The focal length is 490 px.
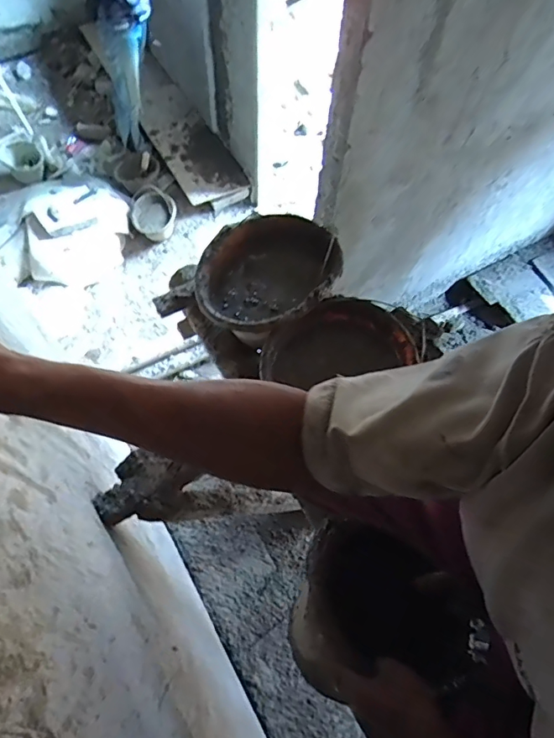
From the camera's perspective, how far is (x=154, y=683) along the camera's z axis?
0.724 m

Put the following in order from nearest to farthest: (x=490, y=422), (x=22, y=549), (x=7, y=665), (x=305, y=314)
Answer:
(x=490, y=422) < (x=7, y=665) < (x=22, y=549) < (x=305, y=314)

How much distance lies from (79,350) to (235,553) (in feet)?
4.497

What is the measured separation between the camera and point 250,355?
3.019 feet

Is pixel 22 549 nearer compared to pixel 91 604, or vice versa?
pixel 22 549

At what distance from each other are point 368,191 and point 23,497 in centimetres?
142.7

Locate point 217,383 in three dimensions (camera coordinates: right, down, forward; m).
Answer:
(-0.044, 0.011, 0.364)

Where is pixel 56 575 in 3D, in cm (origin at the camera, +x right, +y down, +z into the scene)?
(-25.0, 23.5, 55.2)

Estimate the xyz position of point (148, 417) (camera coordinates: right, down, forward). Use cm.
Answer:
(-9.0, 3.4, 34.3)

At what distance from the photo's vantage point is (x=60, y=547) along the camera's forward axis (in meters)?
0.622

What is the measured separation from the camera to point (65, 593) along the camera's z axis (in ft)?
1.814

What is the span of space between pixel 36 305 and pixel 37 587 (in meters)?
2.471

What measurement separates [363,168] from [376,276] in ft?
2.370

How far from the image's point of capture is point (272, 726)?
1847mm

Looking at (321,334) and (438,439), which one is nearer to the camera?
(438,439)

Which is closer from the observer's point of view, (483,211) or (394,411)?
(394,411)

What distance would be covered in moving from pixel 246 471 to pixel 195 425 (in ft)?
0.182

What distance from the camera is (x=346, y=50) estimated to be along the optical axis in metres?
1.191

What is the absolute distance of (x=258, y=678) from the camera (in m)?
1.916

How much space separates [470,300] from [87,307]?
2165mm

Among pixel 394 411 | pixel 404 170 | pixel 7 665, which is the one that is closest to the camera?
pixel 394 411

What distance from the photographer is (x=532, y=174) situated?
2.015 m

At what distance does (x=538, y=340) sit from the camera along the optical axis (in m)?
0.267
